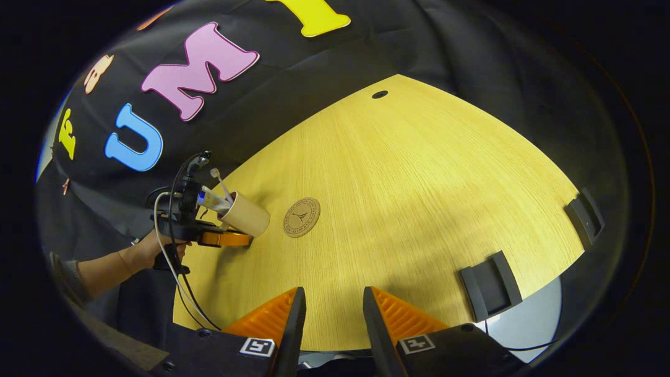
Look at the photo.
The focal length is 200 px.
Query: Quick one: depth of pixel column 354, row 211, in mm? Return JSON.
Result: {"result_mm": 314}
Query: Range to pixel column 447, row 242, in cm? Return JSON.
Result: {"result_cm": 20.0}
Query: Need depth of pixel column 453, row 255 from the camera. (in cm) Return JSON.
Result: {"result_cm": 18.5}
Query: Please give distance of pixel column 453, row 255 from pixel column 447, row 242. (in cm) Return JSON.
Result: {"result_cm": 2.0}
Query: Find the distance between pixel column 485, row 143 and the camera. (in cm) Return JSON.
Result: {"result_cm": 24.5}
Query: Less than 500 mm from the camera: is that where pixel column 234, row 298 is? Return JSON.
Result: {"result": true}
